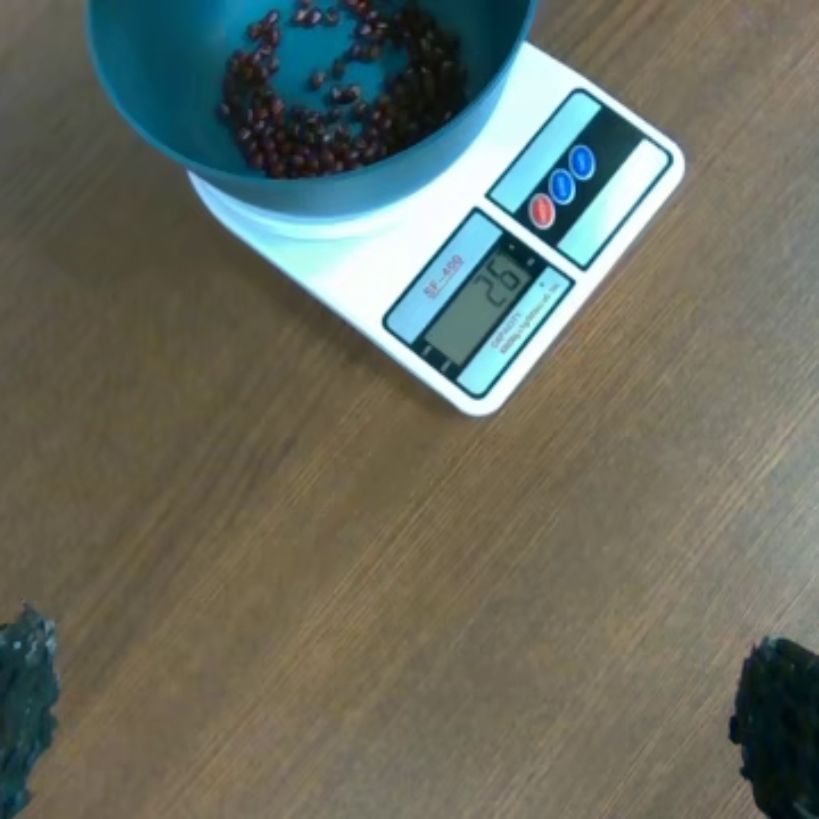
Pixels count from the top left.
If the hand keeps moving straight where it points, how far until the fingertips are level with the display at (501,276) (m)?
It's 0.244 m.
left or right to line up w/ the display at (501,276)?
Right, no doubt.
